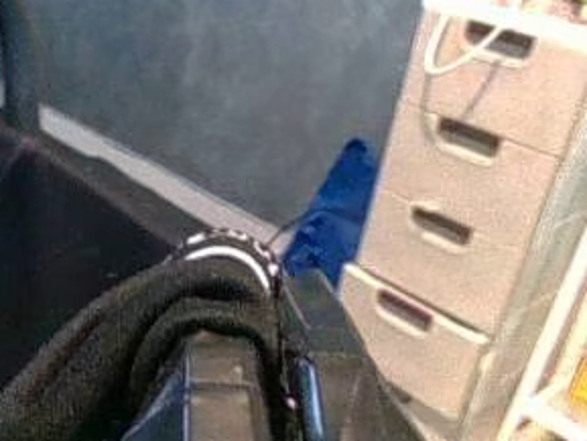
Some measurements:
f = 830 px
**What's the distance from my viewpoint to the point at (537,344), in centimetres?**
128.2 cm

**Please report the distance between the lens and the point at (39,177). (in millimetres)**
293 mm

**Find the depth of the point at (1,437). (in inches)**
4.0 in

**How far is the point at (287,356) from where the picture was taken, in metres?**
0.088 m

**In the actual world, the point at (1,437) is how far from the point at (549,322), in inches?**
45.4 in

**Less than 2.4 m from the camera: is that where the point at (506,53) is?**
yep

